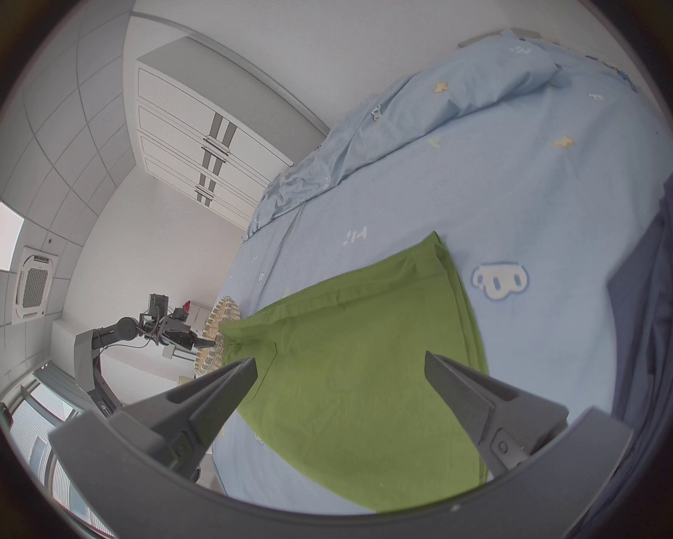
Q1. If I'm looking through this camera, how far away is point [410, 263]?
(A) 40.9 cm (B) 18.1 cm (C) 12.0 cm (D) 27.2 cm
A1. (B) 18.1 cm

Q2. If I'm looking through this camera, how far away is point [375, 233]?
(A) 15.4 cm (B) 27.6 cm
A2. (B) 27.6 cm

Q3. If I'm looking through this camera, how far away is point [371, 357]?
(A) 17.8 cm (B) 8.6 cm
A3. (A) 17.8 cm

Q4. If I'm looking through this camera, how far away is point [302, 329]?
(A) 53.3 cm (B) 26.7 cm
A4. (B) 26.7 cm

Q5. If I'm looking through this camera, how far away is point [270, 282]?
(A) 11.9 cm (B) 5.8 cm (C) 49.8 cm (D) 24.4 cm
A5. (C) 49.8 cm

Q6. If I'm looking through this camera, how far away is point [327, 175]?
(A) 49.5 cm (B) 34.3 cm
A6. (A) 49.5 cm

